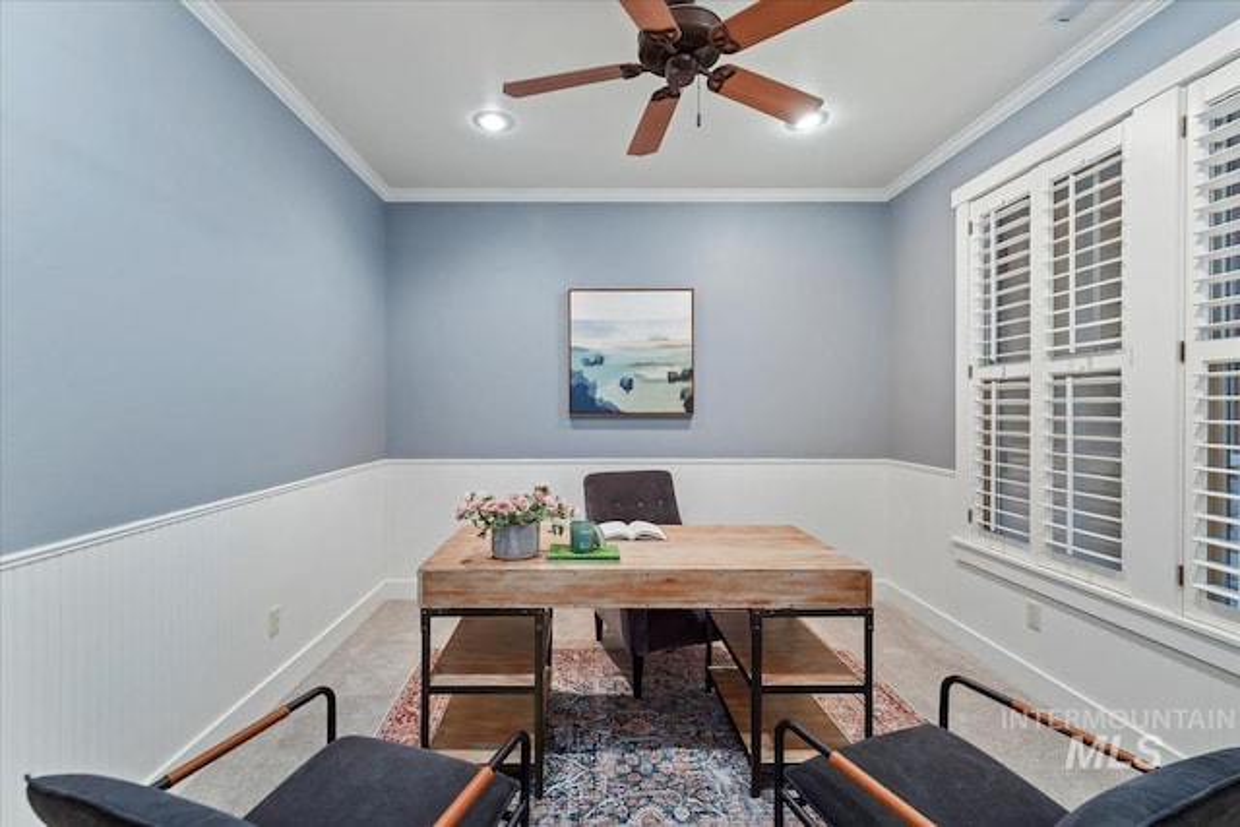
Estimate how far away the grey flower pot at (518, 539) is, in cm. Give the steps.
Opposite edges: (490, 541), (540, 541)
Physical size ≈ 18.4 cm
Size in pixels = 540 − 490 = 50 px
Focal length ≈ 560 px
Depth = focal length × physical size ÷ size in pixels = 560 × 18.4 ÷ 50 = 206.1 cm
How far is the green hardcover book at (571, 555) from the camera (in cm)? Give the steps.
Opposite edges: (546, 552), (620, 552)
Physical size ≈ 27.4 cm
Size in pixels = 620 − 546 = 74 px
Depth = focal length × physical size ÷ size in pixels = 560 × 27.4 ÷ 74 = 207.4 cm
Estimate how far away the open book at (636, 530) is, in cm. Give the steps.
Opposite edges: (598, 530), (663, 531)
Physical size ≈ 27.9 cm
Size in pixels = √((663 − 598)² + (531 − 530)²) = 65 px
Depth = focal length × physical size ÷ size in pixels = 560 × 27.9 ÷ 65 = 240.4 cm
